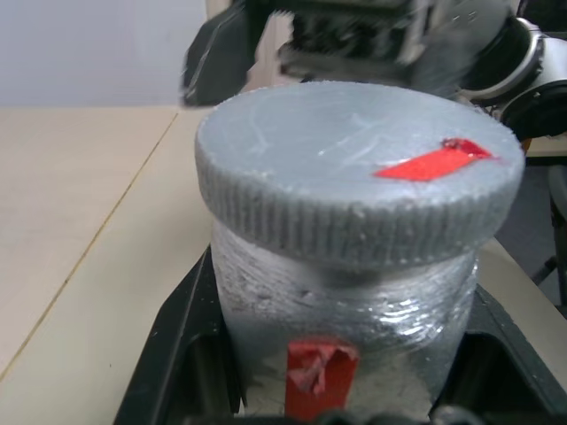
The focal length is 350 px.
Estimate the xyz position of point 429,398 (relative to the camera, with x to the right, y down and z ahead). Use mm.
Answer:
(27, 34, 63)

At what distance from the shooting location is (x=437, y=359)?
59mm

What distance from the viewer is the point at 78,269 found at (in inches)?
11.06

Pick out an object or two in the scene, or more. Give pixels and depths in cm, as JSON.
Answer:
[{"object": "jar", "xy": [341, 313], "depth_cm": 5.3}]

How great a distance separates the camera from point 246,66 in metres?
0.12

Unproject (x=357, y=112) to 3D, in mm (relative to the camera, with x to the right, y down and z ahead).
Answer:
(13, -19, 63)

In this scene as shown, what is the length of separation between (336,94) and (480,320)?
5.0 centimetres

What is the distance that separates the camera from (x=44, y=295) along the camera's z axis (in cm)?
25.9

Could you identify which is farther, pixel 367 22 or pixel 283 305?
pixel 367 22

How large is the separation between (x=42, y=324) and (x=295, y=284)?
25.9cm

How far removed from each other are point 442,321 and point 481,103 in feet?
0.89

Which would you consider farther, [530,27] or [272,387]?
[530,27]

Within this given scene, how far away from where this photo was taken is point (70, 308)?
0.25m

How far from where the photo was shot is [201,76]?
99 millimetres

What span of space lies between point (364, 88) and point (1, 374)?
26.4 centimetres

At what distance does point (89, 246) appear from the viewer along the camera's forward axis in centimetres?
30.3

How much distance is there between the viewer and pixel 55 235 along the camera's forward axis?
0.32m

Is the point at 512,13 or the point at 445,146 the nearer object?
the point at 445,146
